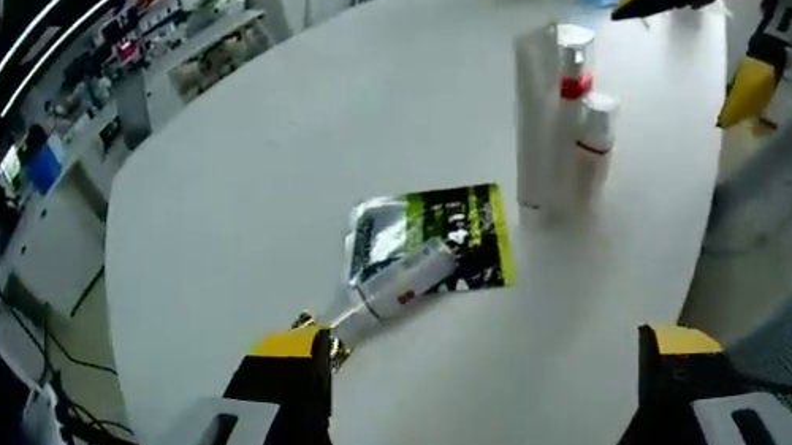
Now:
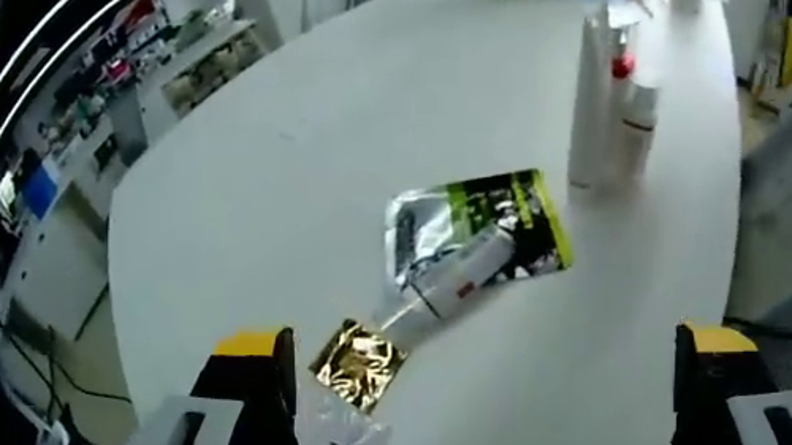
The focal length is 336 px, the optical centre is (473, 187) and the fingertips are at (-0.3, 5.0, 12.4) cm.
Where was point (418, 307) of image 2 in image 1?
[362, 310]
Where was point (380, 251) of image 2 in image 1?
[340, 253]
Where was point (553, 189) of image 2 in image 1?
[508, 205]
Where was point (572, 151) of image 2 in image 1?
[519, 171]
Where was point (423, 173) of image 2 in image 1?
[392, 180]
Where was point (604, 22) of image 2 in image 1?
[551, 42]
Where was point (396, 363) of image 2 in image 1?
[341, 358]
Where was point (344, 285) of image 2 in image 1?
[304, 284]
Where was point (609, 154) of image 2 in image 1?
[559, 176]
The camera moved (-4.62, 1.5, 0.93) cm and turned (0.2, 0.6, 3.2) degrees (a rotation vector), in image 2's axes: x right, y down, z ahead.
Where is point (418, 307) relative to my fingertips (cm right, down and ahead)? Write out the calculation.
In image 1: (362, 310)
Lens distortion: too large to triangulate
Depth ≈ 24.0 cm
Right of the camera ≈ -4.1 cm
Down from the camera ≈ 9.0 cm
From the fingertips = (right, down, depth) - fingertips = (-4.1, 9.0, 24.0) - (-0.3, 5.0, 12.4) = (-3.8, 4.0, 11.6) cm
Would the fingertips close on that exact spot? no
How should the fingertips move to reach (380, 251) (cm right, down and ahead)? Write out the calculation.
In image 1: (340, 253)
Lens distortion: too large to triangulate
Depth ≈ 30.2 cm
Right of the camera ≈ -8.7 cm
Down from the camera ≈ 5.9 cm
From the fingertips = (right, down, depth) - fingertips = (-8.7, 5.9, 30.2) - (-0.3, 5.0, 12.4) = (-8.4, 0.9, 17.8) cm
Would the fingertips close on that exact spot? no
